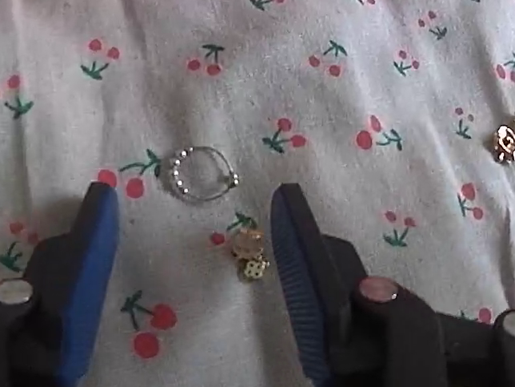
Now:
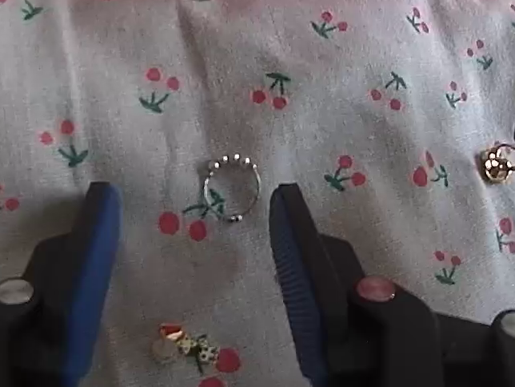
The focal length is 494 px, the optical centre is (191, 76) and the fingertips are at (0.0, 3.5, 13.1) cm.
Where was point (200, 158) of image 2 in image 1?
[137, 120]
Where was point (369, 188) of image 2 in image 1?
[310, 150]
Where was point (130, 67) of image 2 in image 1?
[73, 37]
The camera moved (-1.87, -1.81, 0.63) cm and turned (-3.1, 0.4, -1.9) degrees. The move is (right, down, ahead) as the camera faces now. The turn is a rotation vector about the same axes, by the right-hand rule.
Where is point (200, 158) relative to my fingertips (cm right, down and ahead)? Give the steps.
In image 1: (137, 120)
Lens distortion: small
With the camera's turn undone = (137, 120) rotated by (3.1, -0.4, 1.9) degrees = (133, 91)
Disparity in x = 133 - 200 = -67 px
Pixels from centre = 133 - 191 = -58 px
Depth = (focal length * move right - pixels from centre * move ahead) / disparity = (494 * (-1.87) - (-58) * 0.63) / (-67) = (-923.78 - (-36.54)) / (-67) = -887.24 / (-67) = 13.2 cm
Right of the camera = (x - centre x) * depth / focal length = (200 - 191) * 13.2 / 494 = 0.2 cm
Down from the camera = (y - centre y) * depth / focal length = (158 - 76) * 13.2 / 494 = 2.2 cm
Offset = (right, down, depth) - fingertips = (0.2, 2.2, 13.2) - (0.0, 3.5, 13.1) = (0.2, -1.3, 0.1) cm
Between the fingers? maybe
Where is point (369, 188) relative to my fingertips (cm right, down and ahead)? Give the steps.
In image 1: (310, 150)
Lens distortion: too large to triangulate
Depth by eye ≈ 13.6 cm
Right of the camera ≈ 5.3 cm
Down from the camera ≈ 3.3 cm
Offset = (right, down, depth) - fingertips = (5.3, 3.3, 13.6) - (0.0, 3.5, 13.1) = (5.3, -0.2, 0.5) cm
Between the fingers? no
